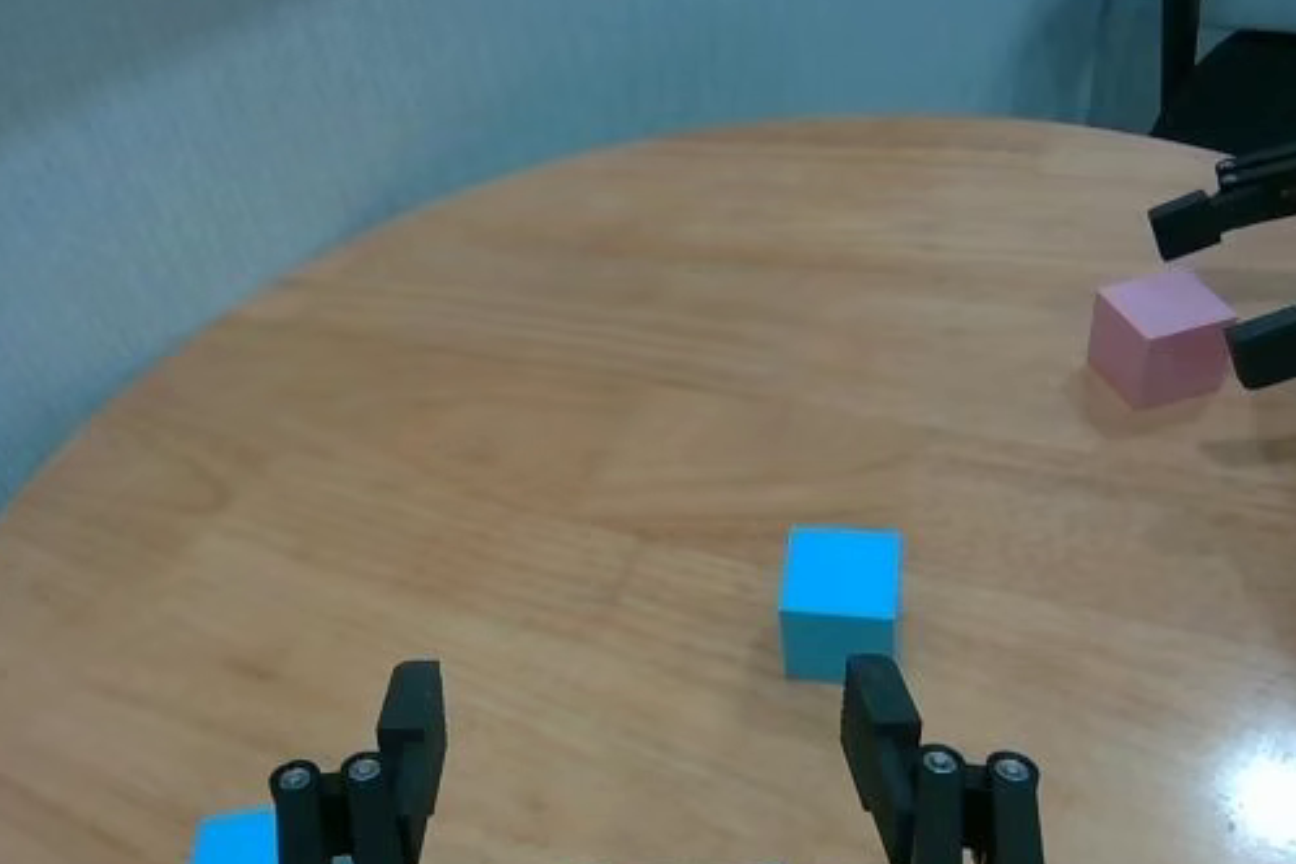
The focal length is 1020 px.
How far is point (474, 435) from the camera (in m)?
0.398
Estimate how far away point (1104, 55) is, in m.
1.283
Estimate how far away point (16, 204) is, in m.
0.427
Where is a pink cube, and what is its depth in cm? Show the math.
Position in the image: (1154, 339)
Edges: (1146, 276), (1177, 400)
Size in the image = √((1177 - 1146)² + (400 - 276)²) = 128 px
Real size ≈ 4.2 cm
Distance from the camera = focal length × real size / size in the image = 1020 × 4.2 / 128 = 33.5 cm
